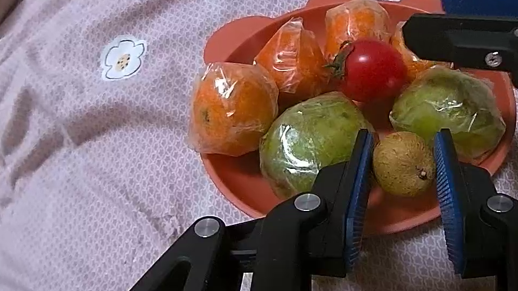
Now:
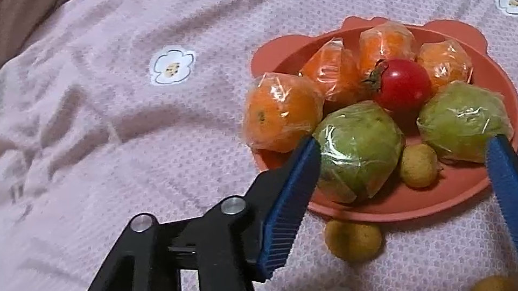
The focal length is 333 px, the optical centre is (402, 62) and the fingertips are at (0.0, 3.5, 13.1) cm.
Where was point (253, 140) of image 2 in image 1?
[200, 143]
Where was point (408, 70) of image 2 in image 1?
[378, 53]
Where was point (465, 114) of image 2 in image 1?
[447, 107]
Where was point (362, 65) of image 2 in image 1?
[328, 49]
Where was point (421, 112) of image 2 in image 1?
[395, 105]
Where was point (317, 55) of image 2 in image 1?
[274, 39]
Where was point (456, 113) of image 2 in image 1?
[436, 107]
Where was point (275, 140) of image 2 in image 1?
[224, 143]
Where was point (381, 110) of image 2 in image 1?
[348, 103]
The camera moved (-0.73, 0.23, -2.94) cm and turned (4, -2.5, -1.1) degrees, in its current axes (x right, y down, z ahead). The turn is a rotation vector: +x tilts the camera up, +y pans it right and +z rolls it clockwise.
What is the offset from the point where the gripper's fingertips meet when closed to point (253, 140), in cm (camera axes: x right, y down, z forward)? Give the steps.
Match in image 1: (200, 143)
Lens distortion: too large to triangulate
Estimated depth: about 14.7 cm
Right of the camera: about -7.2 cm
Down from the camera: about 3.8 cm
From the fingertips = (right, down, depth) - fingertips = (-7.2, 3.8, 14.7) - (0.0, 3.5, 13.1) = (-7.2, 0.3, 1.6) cm
Between the fingers? no
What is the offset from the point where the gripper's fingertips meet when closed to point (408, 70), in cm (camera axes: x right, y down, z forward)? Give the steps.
Match in image 1: (378, 53)
Lens distortion: small
Corrected for the turn = (378, 53) rotated by (-4, 2.5, 1.1) degrees = (393, 76)
Parallax in x = 393 - 408 = -15 px
Pixels from centre = 393 - 402 = -9 px
Depth = (focal length * move right - pixels from centre * move ahead) / parallax = (333 * (-0.73) - (-9) * (-2.94)) / (-15) = (-243.09 - 26.46) / (-15) = -269.55 / (-15) = 18.0 cm
Right of the camera = (x - centre x) * depth / focal length = (408 - 402) * 18.0 / 333 = 0.3 cm
Down from the camera = (y - centre y) * depth / focal length = (70 - 62) * 18.0 / 333 = 0.4 cm
From the fingertips = (right, down, depth) - fingertips = (0.3, 0.4, 18.0) - (0.0, 3.5, 13.1) = (0.3, -3.1, 4.9) cm
Between the fingers? no
